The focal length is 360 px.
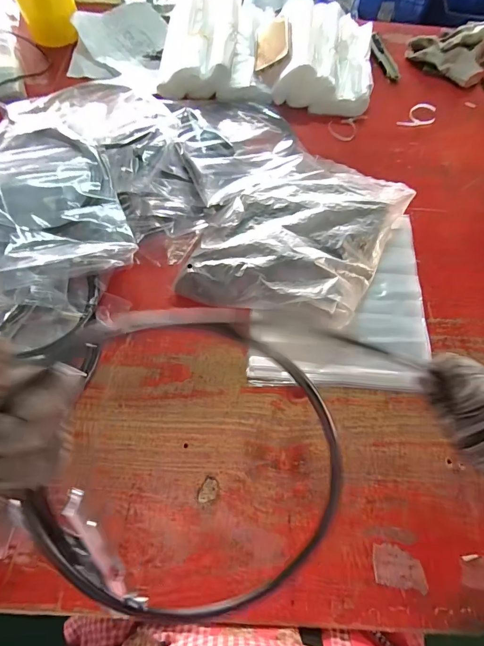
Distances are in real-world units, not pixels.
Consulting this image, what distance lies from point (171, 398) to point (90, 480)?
139 millimetres

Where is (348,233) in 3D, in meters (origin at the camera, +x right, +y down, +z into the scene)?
(0.163, -0.136, 0.548)

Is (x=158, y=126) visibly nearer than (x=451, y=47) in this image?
Yes

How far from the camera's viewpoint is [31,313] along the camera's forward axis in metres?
0.495

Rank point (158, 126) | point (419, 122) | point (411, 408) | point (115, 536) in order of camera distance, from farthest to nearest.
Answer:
1. point (419, 122)
2. point (158, 126)
3. point (411, 408)
4. point (115, 536)

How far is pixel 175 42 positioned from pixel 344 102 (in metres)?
0.366

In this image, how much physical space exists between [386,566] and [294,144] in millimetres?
678

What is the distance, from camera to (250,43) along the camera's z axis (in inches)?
31.21

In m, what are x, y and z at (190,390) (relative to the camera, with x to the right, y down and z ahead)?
(-0.073, 0.095, 0.508)

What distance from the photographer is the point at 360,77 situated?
0.724 metres

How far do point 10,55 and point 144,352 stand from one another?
0.687m

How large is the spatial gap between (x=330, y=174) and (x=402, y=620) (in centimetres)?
63.7

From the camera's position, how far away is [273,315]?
1.803 ft

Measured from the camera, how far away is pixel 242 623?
0.398 m

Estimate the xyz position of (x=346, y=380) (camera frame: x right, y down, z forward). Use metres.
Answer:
(0.151, 0.083, 0.516)

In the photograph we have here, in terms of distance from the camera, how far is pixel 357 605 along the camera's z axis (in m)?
0.406

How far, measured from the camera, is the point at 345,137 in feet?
2.342

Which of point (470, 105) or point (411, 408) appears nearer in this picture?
point (411, 408)

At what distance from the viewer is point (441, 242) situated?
625 mm

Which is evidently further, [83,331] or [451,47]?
[451,47]

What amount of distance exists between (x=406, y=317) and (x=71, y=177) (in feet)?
1.799

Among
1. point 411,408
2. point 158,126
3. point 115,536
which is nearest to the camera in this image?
point 115,536

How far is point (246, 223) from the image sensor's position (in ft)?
1.871
